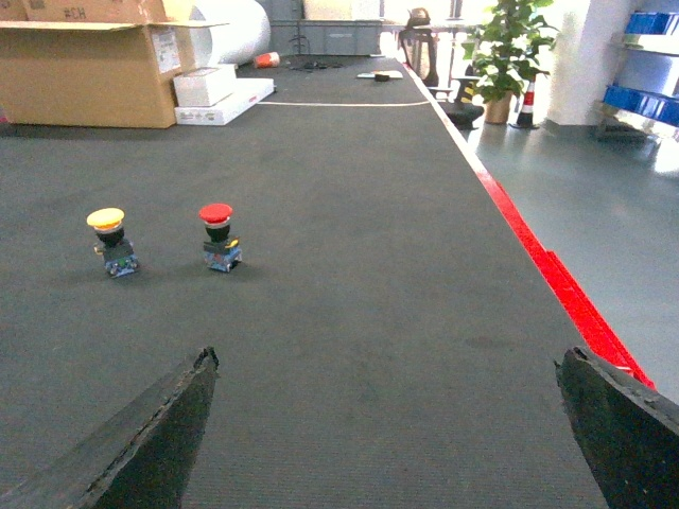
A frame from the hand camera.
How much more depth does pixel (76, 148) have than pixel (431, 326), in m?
0.535 metres
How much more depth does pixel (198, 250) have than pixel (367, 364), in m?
0.176 metres
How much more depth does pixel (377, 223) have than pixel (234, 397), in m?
0.304 metres
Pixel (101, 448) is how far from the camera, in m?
0.068 metres
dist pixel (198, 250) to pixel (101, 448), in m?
0.538 metres
